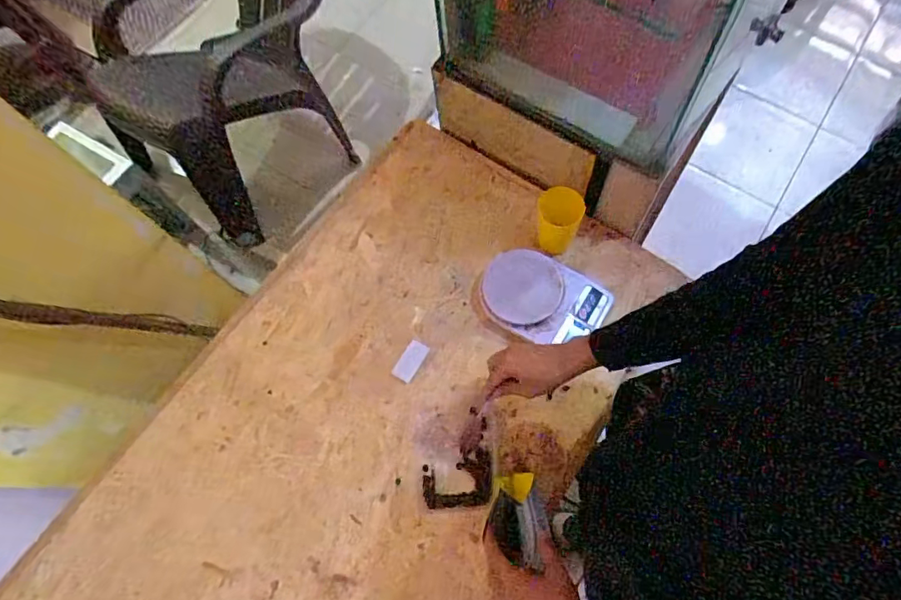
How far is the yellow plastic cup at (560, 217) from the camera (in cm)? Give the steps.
Opposite edges: (560, 186), (560, 255)
True span ≈ 11.0 cm
Apparent span = 255 - 186 = 69 px
Focal length ≈ 500 px
Depth = focal length × true span / apparent span = 500 × 11.0 / 69 = 79.7 cm
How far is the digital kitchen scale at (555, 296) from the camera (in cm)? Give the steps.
Opposite edges: (485, 267), (598, 328)
True span ≈ 20.1 cm
Apparent span = √((598 - 485)² + (328 - 267)²) = 128 px
Depth = focal length × true span / apparent span = 500 × 20.1 / 128 = 78.5 cm
